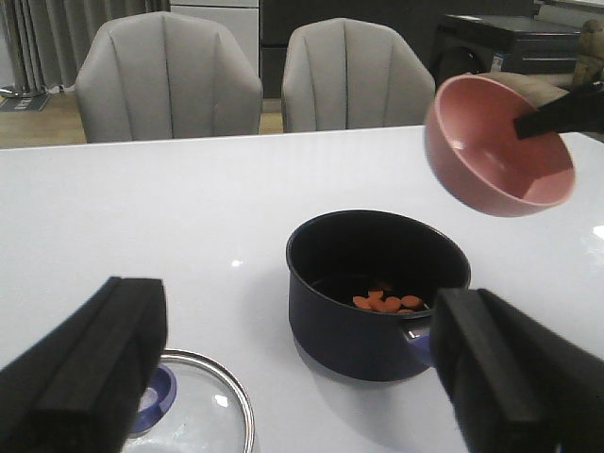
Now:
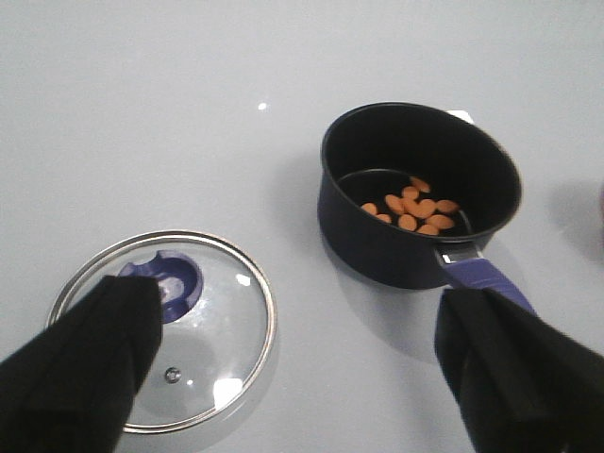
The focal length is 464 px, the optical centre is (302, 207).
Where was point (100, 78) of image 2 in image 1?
[78, 226]
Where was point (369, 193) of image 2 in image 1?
[337, 295]
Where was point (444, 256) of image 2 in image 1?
[410, 332]
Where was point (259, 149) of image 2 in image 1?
[229, 271]
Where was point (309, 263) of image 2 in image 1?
[284, 369]
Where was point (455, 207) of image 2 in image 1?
[419, 301]
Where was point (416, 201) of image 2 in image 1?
[382, 299]
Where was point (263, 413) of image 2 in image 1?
out of view
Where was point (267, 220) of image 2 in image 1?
[240, 332]
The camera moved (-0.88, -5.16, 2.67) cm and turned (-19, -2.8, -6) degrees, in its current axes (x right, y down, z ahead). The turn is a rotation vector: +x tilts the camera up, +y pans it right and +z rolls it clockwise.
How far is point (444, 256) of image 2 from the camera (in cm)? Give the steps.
Same point in image 1: (410, 332)
Lens distortion: small
With the camera's turn undone = (410, 332) rotated by (19, 2.8, 6) degrees = (425, 187)
Shift in y = 187 − 256 = -69 px
Pixels from centre = 187 − 207 = -20 px
Depth = (focal length × move down − pixels from centre × move ahead) ÷ shift = (464 × (-5.16) − (-20) × 2.67) ÷ (-69) = (-2394.24 − (-53.4)) ÷ (-69) = -2340.84 ÷ (-69) = 33.9 cm
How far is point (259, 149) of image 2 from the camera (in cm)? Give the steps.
Same point in image 1: (229, 271)
Lens distortion: small
With the camera's turn undone = (229, 271) rotated by (19, 2.8, 6) degrees = (253, 109)
Shift in y = 109 − 149 = -40 px
Pixels from centre = 109 − 207 = -98 px
Depth = (focal length × move down − pixels from centre × move ahead) ÷ shift = (464 × (-5.16) − (-98) × 2.67) ÷ (-40) = (-2394.24 − (-261.66)) ÷ (-40) = -2132.58 ÷ (-40) = 53.3 cm
